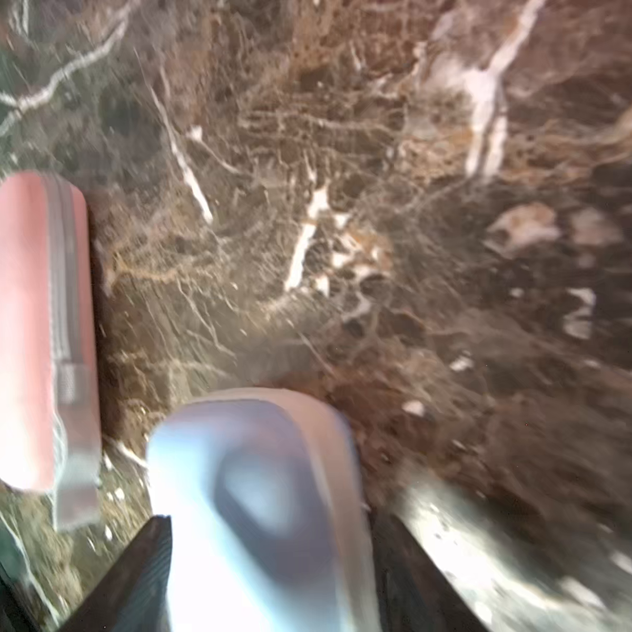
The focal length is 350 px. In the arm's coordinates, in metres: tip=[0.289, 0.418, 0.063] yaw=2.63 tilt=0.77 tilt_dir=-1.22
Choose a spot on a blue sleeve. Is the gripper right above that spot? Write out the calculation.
Blue sleeve: at (263, 481)
Spot straight below the gripper: (277, 524)
Error right in the picture ≈ -0.006 m
Error up in the picture ≈ 0.008 m
Picture right, in the arm's axes = (cos(yaw), sin(yaw)) = (cos(2.63), sin(2.63)) = (-0.872, 0.490)
Picture up, in the arm's axes = (-sin(yaw), cos(yaw)) = (-0.490, -0.872)
Move = error right × picture right + error up × picture up = -0.006 × (-0.872, 0.490) + 0.008 × (-0.490, -0.872) = (0.001, -0.010) m
Target = tip + move = (0.289, 0.418) + (0.001, -0.010) = (0.290, 0.408) m
Length of the move = √(0.001² + (-0.010)²) = 0.010 m
Lined up (within 0.02 m)? 0.010 < 0.02, so yes
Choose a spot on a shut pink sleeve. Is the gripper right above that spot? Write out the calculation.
Shut pink sleeve: at (21, 327)
Spot straight below the gripper: (277, 524)
Error right in the picture ≈ -0.172 m
Error up in the picture ≈ 0.049 m
Picture right, in the arm's axes = (cos(yaw), sin(yaw)) = (cos(2.63), sin(2.63)) = (-0.872, 0.490)
Picture up, in the arm's axes = (-sin(yaw), cos(yaw)) = (-0.490, -0.872)
Move = error right × picture right + error up × picture up = -0.172 × (-0.872, 0.490) + 0.049 × (-0.490, -0.872) = (0.126, -0.127) m
Target = tip + move = (0.289, 0.418) + (0.126, -0.127) = (0.415, 0.291) m
Length of the move = √(0.126² + (-0.127)²) = 0.179 m
Lined up (within 0.02 m)? 0.179 ≥ 0.02, so no
